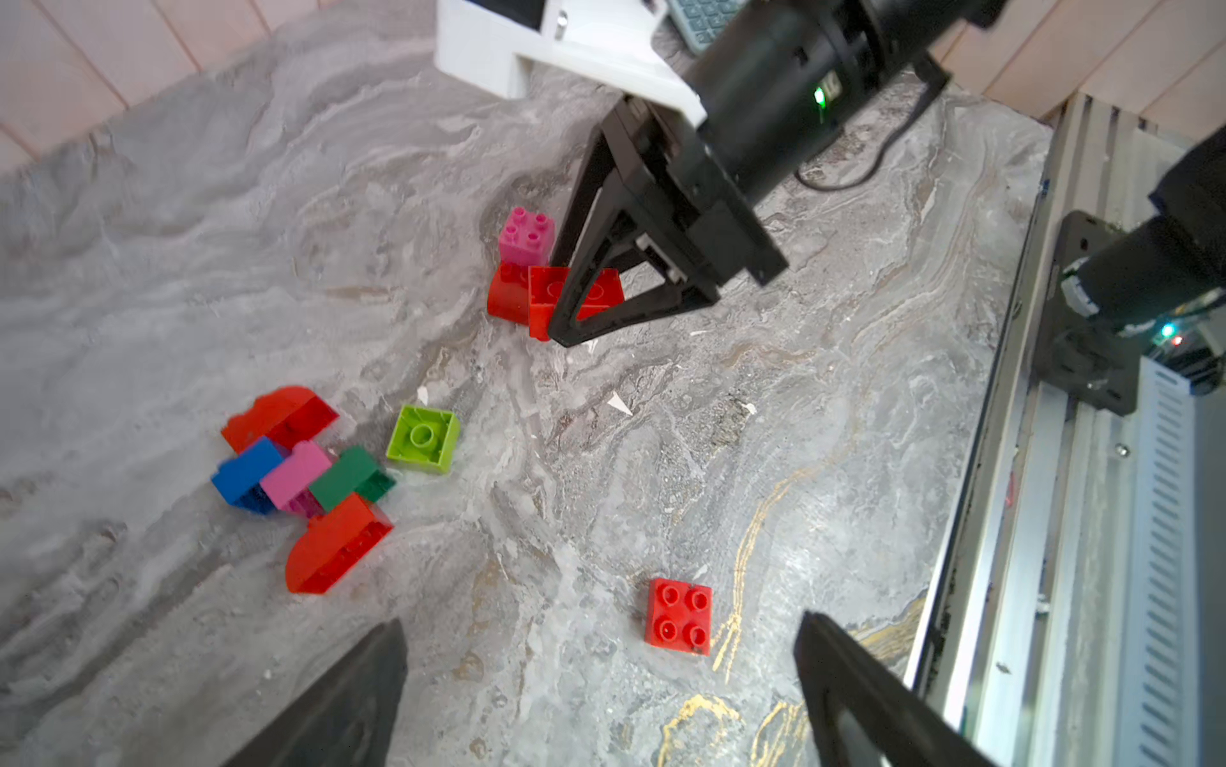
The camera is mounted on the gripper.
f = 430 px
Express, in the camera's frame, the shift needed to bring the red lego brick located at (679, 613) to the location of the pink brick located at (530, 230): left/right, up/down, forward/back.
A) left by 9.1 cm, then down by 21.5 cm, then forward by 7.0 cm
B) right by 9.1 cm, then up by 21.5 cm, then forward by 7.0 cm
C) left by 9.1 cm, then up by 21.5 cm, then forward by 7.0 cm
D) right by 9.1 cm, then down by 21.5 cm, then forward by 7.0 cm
C)

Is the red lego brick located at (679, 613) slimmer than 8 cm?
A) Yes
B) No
A)

